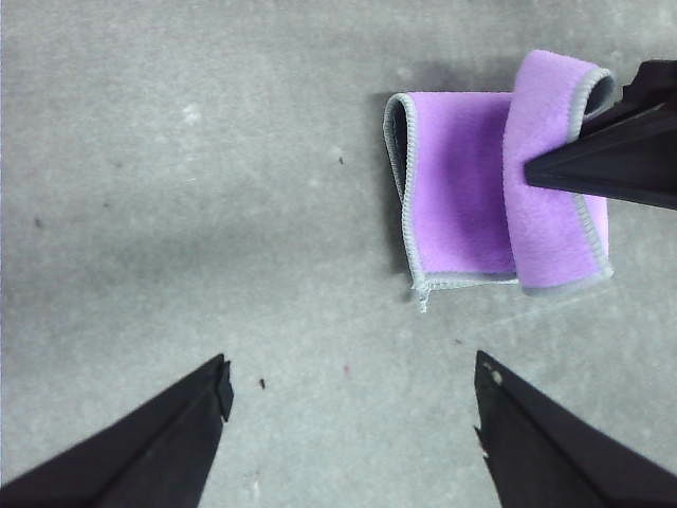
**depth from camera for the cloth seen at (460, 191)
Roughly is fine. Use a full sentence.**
The distance from the camera to the cloth seen at (460, 191) is 0.26 meters.

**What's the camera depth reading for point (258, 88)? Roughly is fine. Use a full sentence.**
The estimated depth of point (258, 88) from the camera is 0.26 meters.

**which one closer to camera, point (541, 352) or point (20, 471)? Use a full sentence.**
When point (541, 352) and point (20, 471) are compared by distance to the camera, the closer is point (20, 471).

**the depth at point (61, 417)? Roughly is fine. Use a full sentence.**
The depth of point (61, 417) is 0.21 meters.

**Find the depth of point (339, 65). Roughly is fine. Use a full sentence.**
From the lens, point (339, 65) is about 0.28 meters away.

